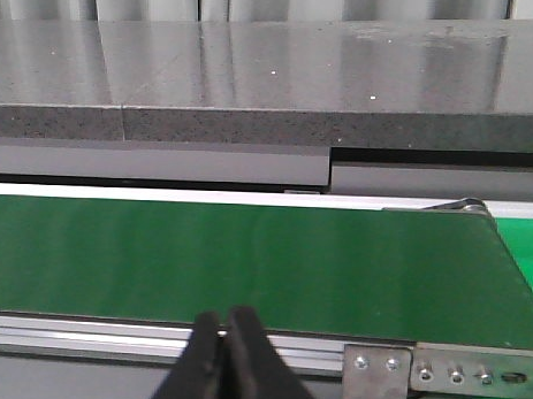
For alignment with the bolted bracket at pixel (x=375, y=369), how should the TCP move sideways and vertically in the tool frame (cm)? Use signs: + is left and up.
-7.7, -11.7
What's the forward offset of the bolted bracket at pixel (x=375, y=369) from the fingertips along the tool axis (cm)?
14.9
